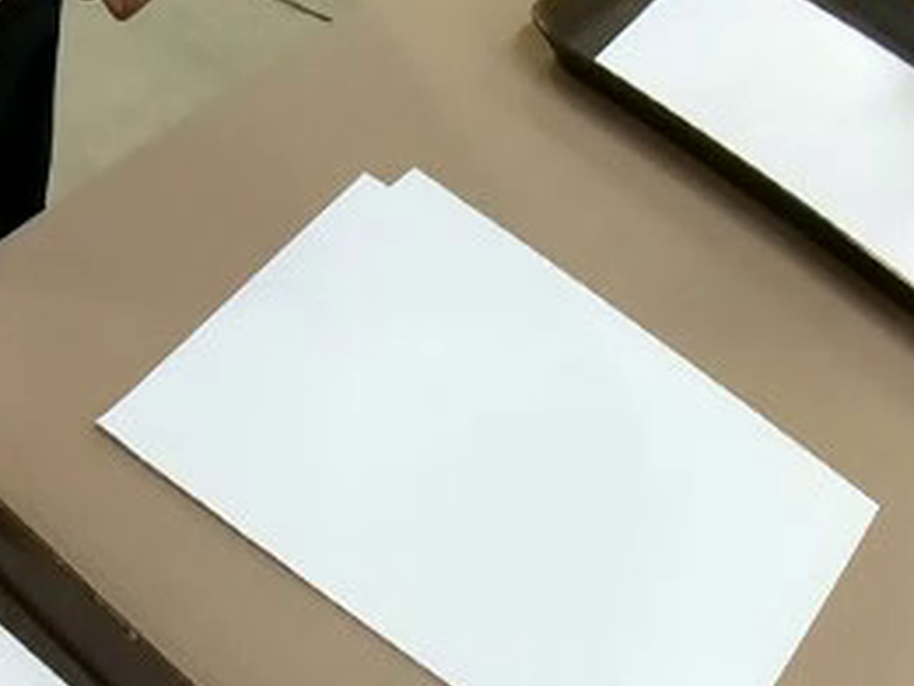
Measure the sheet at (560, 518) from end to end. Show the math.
True span ≈ 30.3 cm
Opposite edges: (245, 287), (776, 676)
Apparent span = √((776 − 245)² + (676 − 287)²) = 658 px
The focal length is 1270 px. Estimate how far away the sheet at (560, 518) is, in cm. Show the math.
Depth = focal length × true span ÷ apparent span = 1270 × 30.3 ÷ 658 = 58.5 cm
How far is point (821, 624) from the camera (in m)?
0.542
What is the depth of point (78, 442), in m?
0.537
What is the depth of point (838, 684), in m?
0.527
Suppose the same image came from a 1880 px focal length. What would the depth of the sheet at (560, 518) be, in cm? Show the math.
Depth = focal length × true span ÷ apparent span = 1880 × 30.3 ÷ 658 = 86.6 cm
